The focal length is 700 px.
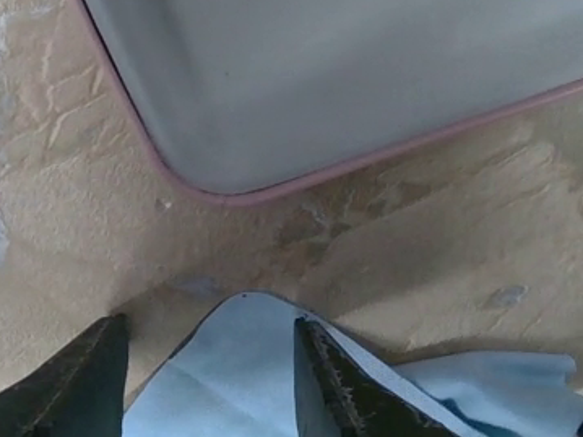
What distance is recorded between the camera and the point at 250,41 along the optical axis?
4.58 inches

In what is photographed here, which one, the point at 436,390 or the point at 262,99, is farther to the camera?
the point at 436,390

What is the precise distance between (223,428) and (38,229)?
68mm

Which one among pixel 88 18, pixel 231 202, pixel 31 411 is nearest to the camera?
pixel 31 411

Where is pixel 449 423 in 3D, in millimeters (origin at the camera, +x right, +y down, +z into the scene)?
(38, 49, 171)

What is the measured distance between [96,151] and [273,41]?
1.47 inches

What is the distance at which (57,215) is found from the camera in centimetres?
13.0

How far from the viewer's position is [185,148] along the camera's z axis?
0.126 m

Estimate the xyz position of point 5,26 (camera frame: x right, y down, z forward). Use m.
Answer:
(-0.046, -0.031, 0.109)

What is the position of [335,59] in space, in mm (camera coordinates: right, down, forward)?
(7, -27, 121)

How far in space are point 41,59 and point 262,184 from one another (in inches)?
1.78

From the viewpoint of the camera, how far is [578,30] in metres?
0.126

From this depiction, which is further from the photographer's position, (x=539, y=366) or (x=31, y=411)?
(x=539, y=366)

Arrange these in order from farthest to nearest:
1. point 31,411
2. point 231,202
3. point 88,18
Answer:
point 231,202 → point 88,18 → point 31,411

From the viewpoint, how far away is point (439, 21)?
120 millimetres

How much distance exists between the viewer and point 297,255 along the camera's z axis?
145mm

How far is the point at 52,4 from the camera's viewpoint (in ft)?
0.357

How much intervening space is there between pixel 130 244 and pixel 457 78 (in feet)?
0.227

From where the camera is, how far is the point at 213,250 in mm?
141

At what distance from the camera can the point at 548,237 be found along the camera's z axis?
0.153m

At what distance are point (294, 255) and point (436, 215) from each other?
0.099 ft
